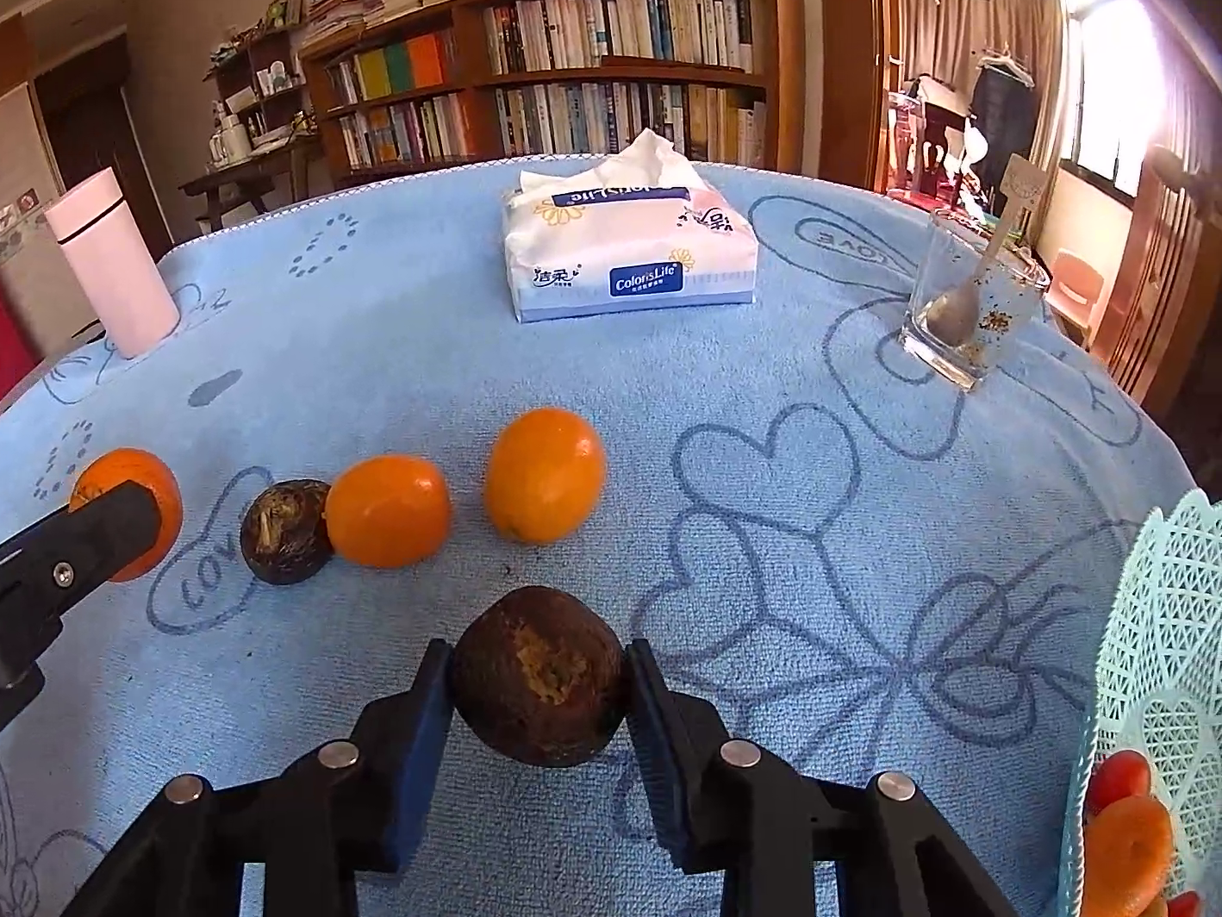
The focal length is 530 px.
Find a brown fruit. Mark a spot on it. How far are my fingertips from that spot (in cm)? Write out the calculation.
Where the fingertips would meet: pixel (538, 668), depth ≈ 12.9 cm
Brown fruit: pixel (538, 671), depth ≈ 10.5 cm
Forward = object depth - fingertip depth = 10.5 - 12.9 = -2.4 cm
Right of the fingertips ≈ 0.0 cm
Down from the fingertips ≈ -0.6 cm
Straight-line distance = √(forward² + right² + down²) = √((-2.4)² + 0.0² + (-0.6)²) = 2.5 cm
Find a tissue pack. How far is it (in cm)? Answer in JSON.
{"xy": [633, 232], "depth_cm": 22.1}
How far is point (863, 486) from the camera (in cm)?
16.7
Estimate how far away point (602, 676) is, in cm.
10.6
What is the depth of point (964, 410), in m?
0.182
